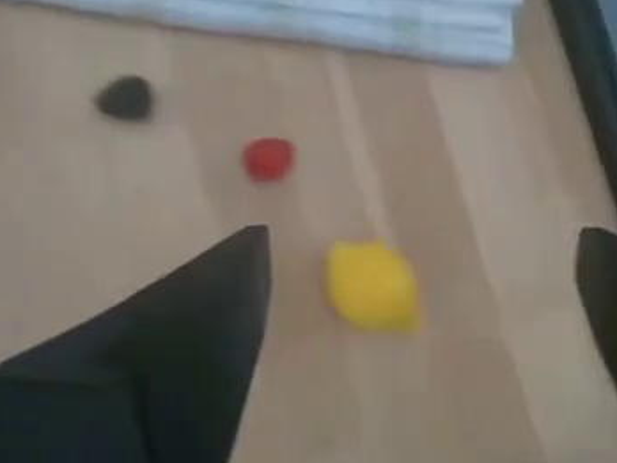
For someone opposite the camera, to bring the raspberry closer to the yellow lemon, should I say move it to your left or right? Left
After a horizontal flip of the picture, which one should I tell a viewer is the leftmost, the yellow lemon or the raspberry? The yellow lemon
